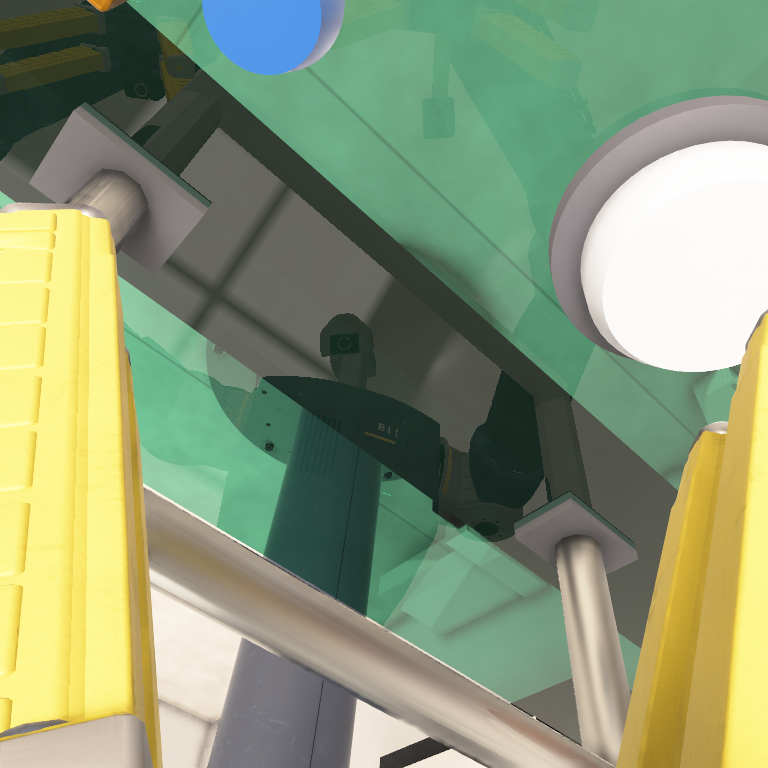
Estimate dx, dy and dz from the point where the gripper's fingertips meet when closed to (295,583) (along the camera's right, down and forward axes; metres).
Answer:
(-0.037, 0.072, 0.077)

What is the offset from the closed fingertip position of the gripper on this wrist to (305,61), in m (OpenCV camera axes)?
(-0.025, -0.060, 0.001)

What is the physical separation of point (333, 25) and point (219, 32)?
0.024m

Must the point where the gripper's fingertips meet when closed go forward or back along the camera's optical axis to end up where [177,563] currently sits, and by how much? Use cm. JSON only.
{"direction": "forward", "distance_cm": 5.4}

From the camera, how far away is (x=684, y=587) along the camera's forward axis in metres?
0.115

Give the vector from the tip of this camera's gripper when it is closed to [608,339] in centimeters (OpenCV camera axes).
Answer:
(8.2, -1.0, 13.5)

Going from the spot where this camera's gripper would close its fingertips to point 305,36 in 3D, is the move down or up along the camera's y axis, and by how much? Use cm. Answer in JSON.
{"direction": "up", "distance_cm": 6.3}

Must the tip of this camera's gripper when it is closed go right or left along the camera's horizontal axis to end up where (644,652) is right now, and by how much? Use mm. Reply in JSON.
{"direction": "right", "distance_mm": 34}

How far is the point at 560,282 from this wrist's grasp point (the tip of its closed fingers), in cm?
16.0

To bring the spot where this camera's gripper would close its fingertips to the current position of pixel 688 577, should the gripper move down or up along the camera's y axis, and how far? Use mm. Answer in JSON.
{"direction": "down", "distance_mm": 40}

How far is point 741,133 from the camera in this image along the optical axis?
0.244 m

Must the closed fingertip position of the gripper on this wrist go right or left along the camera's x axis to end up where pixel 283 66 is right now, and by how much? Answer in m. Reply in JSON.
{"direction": "left", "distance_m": 0.029}

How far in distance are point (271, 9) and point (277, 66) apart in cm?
1.1

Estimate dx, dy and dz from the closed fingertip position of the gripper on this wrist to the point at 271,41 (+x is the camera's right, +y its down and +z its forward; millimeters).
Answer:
(-31, -62, -3)

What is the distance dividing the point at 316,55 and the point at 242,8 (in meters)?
0.018

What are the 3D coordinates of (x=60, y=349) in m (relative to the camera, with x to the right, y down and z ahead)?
(-0.044, -0.005, 0.095)

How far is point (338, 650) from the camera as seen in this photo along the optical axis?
0.223 m

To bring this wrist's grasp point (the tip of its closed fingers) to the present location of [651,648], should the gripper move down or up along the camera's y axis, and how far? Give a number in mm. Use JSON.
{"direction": "down", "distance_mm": 50}

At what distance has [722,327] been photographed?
26.7 cm

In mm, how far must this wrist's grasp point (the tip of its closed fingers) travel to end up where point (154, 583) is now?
114
